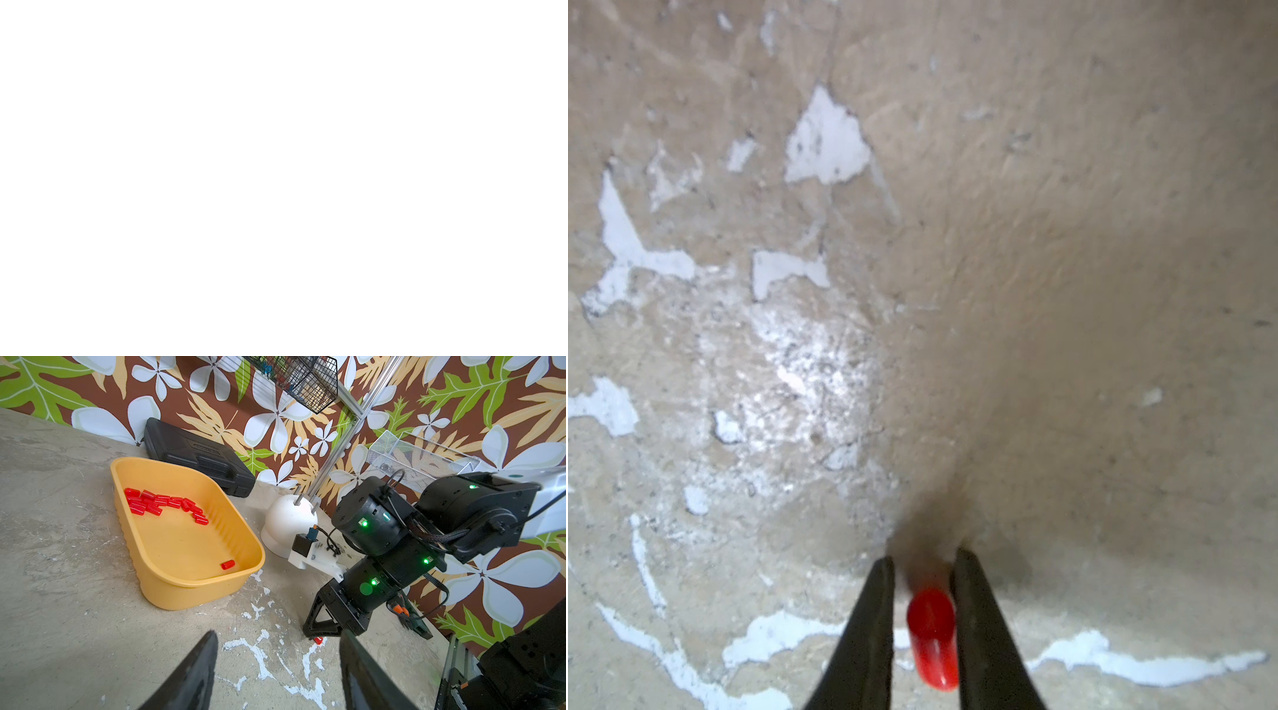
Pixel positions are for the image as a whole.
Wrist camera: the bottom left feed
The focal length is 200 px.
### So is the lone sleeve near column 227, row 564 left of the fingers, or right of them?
left

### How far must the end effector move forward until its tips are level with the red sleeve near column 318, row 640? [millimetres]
146 mm

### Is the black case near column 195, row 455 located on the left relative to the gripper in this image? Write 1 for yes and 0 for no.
1

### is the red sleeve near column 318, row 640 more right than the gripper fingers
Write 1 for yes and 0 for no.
1

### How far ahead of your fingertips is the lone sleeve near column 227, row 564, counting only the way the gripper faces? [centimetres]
20.3 cm

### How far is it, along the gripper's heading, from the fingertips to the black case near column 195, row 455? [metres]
0.406 m

